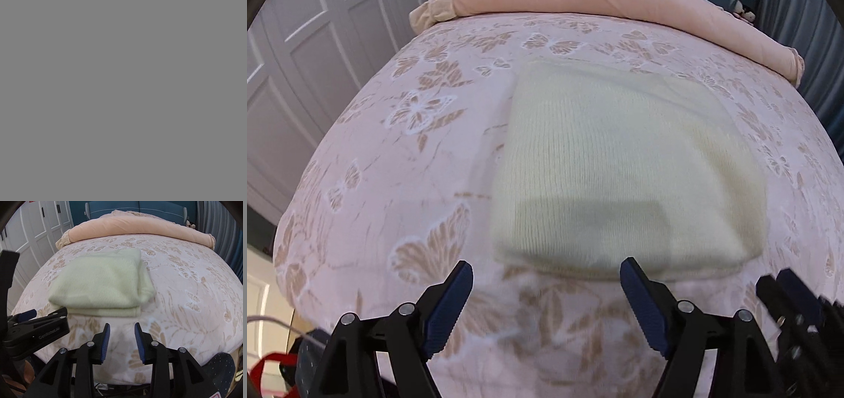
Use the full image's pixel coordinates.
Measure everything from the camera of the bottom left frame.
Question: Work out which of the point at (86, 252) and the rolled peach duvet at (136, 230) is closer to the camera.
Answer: I'd say the point at (86, 252).

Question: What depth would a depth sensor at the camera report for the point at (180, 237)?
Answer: I'd estimate 47.4 centimeters.

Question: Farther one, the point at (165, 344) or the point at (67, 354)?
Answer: The point at (165, 344) is deeper.

